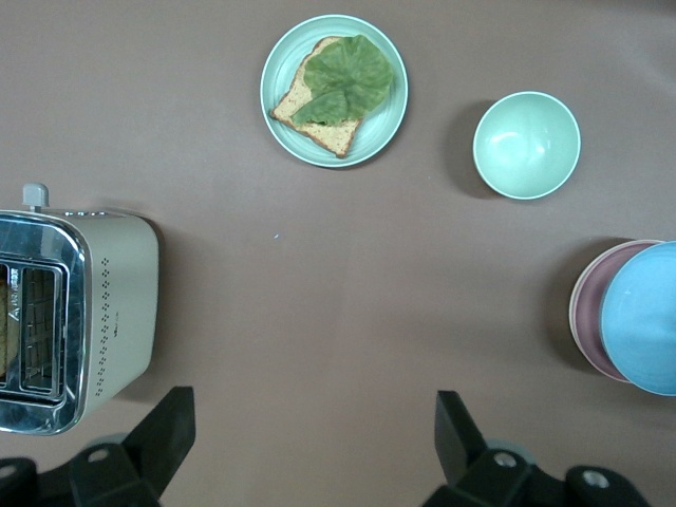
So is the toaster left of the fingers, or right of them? I'm going with left.
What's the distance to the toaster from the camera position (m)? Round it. The camera is 0.43 m from the toaster.
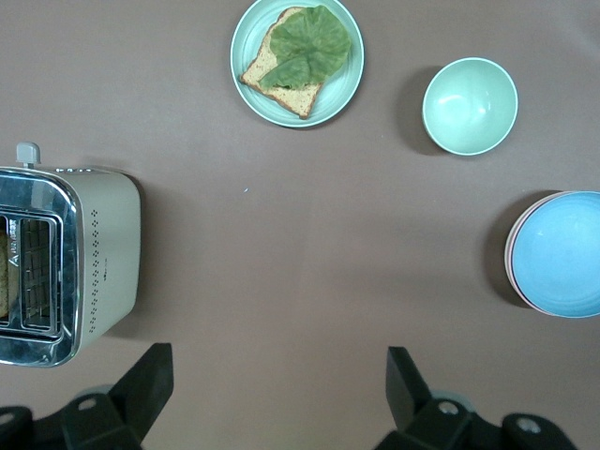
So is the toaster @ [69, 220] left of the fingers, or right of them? I'm going with left.
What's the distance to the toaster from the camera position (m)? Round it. The camera is 0.43 m from the toaster.
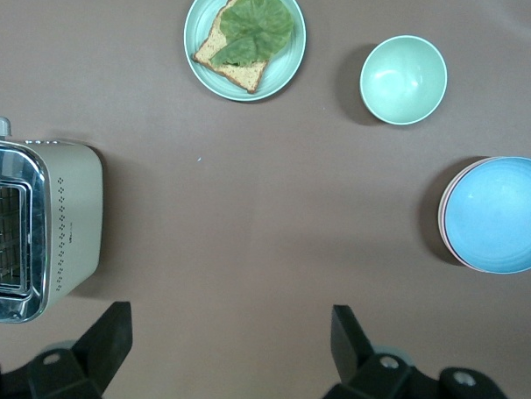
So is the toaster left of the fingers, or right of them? I'm going with left.
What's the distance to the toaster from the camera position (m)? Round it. The camera is 0.44 m from the toaster.
